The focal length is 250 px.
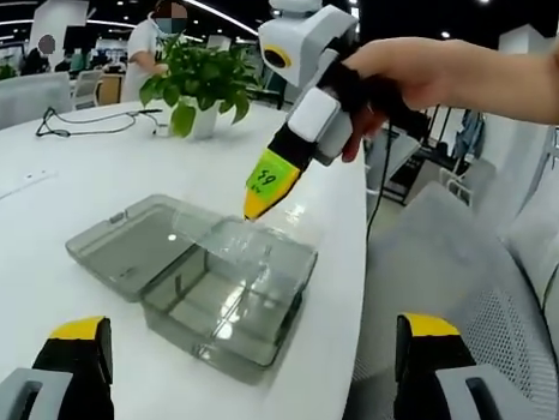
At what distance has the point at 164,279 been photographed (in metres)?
0.199

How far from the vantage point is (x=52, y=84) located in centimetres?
64.8

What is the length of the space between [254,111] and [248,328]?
1485 millimetres

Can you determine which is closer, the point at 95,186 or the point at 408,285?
the point at 408,285

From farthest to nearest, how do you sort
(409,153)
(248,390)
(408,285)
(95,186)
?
(409,153) > (95,186) > (408,285) > (248,390)

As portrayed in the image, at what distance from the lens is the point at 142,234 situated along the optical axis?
257 mm

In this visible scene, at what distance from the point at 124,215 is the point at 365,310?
32.7cm

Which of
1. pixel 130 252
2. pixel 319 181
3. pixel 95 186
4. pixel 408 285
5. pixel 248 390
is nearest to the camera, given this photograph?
pixel 248 390

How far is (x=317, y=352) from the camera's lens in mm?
213

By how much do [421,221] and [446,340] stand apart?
0.964 feet

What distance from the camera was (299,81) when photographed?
20.4 cm

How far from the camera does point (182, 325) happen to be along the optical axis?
0.514 feet

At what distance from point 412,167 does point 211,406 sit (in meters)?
3.255

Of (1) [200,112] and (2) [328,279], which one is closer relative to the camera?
(2) [328,279]

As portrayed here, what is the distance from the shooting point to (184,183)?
438 millimetres

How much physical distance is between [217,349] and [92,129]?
77.7cm

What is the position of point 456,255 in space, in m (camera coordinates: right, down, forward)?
(0.211, 0.052, 0.241)

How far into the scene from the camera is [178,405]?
0.440 feet

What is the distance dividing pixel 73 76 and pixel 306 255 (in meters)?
3.724

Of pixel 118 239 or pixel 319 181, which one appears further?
pixel 319 181

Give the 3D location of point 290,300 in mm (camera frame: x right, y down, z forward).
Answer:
(14, 99, 264)

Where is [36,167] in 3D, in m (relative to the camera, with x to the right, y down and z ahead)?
(-0.499, -0.090, 0.335)

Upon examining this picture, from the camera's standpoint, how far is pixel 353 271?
339 millimetres
